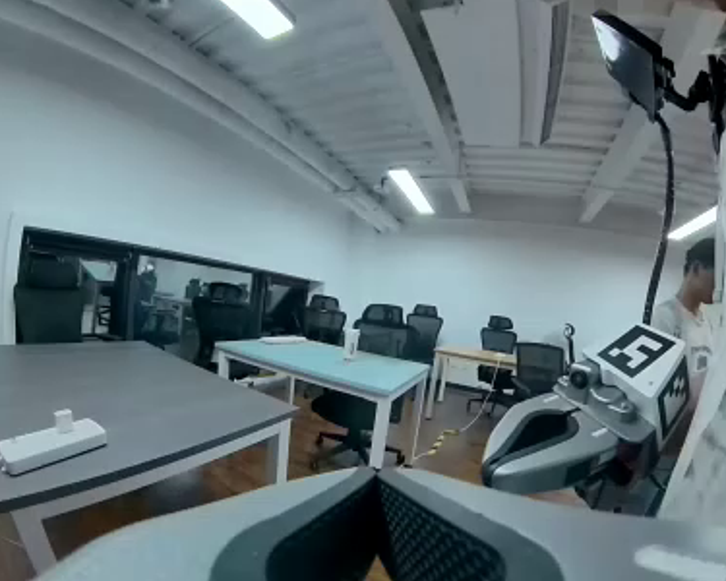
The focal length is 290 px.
### Find the depth of the grey table at x=163, y=423.
Depth: 0.60 m.

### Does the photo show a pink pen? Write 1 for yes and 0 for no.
0

